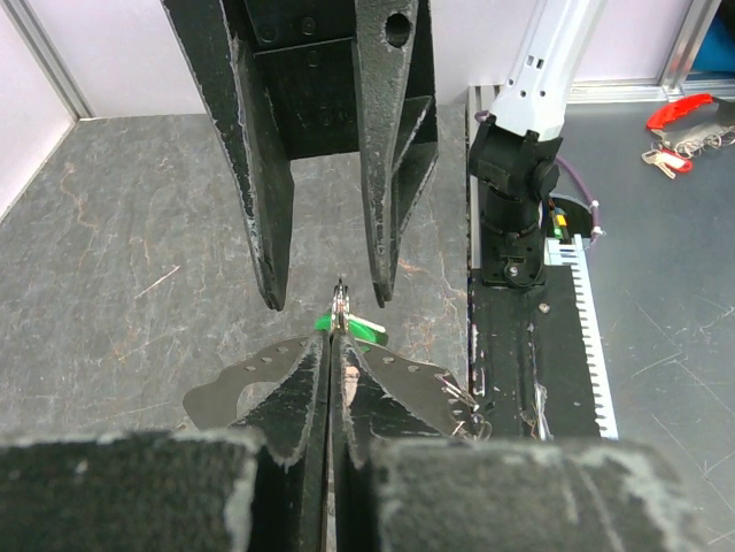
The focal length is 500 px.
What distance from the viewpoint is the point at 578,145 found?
2.343 feet

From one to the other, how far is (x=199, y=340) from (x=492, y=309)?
1.098 feet

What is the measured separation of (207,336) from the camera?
569 mm

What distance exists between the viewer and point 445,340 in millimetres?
540

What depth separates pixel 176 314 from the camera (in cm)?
59.1

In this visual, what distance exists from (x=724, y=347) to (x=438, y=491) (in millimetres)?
591

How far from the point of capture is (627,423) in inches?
18.43

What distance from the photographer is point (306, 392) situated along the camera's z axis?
0.313 ft

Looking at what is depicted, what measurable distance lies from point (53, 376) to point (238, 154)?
53.6 centimetres

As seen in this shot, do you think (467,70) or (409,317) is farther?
(467,70)

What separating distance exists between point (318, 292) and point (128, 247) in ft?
0.953

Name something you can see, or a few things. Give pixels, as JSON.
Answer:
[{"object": "ring", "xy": [339, 301]}]

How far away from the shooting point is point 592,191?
65.7cm

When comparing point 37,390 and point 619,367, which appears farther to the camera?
point 37,390

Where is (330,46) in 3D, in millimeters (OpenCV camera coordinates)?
(-14, -81, 174)

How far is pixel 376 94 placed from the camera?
147 mm

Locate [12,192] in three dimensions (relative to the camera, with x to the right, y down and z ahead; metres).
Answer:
(-0.580, -0.136, 0.768)
